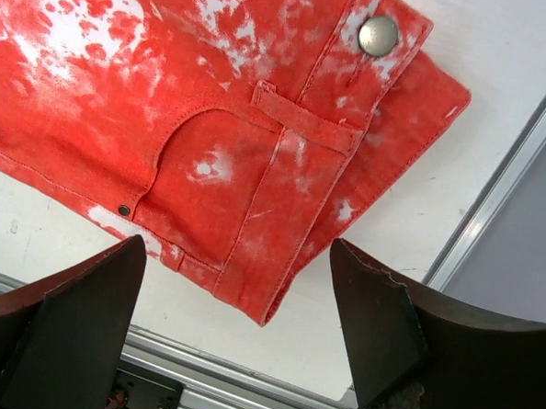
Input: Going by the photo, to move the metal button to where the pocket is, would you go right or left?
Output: left
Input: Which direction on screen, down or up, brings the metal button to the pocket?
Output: down
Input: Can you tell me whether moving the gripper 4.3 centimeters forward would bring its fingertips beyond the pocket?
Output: no
